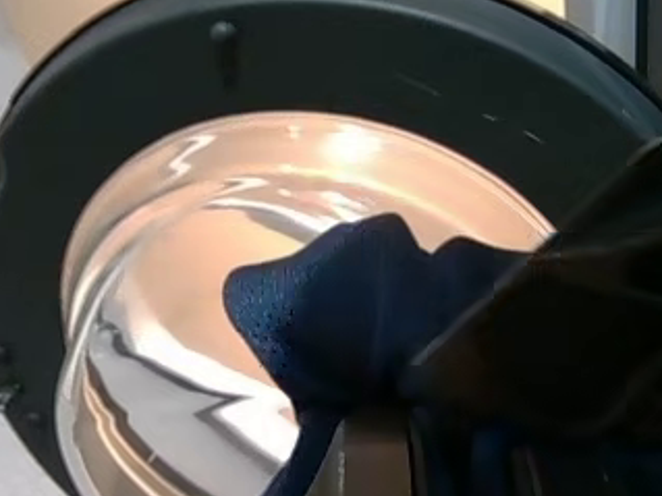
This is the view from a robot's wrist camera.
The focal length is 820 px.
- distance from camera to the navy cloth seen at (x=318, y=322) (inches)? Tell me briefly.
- 4.3 inches, roughly.
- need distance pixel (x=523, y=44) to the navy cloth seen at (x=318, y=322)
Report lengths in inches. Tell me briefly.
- I'd say 9.6 inches.
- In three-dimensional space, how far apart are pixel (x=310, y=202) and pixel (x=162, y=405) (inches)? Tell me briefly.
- 5.8 inches
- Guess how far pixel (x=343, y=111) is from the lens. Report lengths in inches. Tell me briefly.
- Somewhere near 13.6 inches.
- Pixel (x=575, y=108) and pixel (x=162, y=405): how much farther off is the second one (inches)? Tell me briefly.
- I'd say 3.5 inches.
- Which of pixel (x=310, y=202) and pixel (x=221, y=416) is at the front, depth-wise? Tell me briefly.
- Pixel (x=310, y=202), it seems.
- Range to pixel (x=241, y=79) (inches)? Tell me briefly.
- I'd estimate 13.8 inches.
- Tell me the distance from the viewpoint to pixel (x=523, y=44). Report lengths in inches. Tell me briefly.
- About 12.7 inches.
